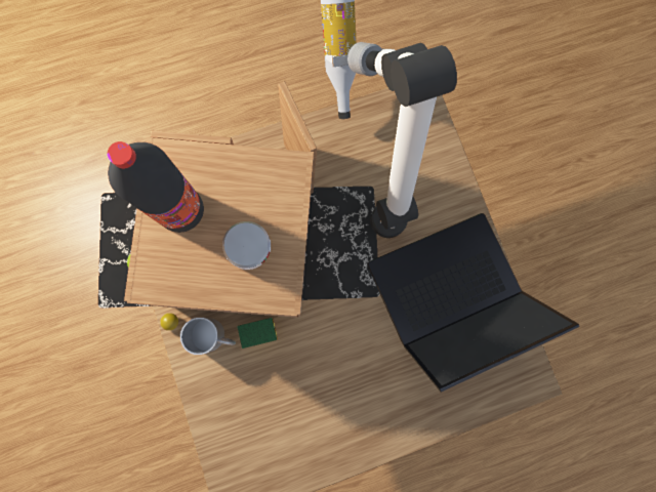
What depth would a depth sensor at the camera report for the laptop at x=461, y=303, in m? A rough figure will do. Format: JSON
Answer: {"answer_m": 1.2}
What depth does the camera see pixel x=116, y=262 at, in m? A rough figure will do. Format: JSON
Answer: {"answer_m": 1.2}
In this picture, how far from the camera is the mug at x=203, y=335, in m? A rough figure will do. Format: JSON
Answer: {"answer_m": 1.2}
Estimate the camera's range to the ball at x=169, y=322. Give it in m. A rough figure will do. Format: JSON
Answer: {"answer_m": 1.2}
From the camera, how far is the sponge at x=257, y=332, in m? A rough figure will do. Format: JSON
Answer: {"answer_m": 1.2}
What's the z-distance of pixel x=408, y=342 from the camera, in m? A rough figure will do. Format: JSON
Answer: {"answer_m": 1.2}
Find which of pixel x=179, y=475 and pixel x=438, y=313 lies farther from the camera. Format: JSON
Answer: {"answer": "pixel x=179, y=475"}
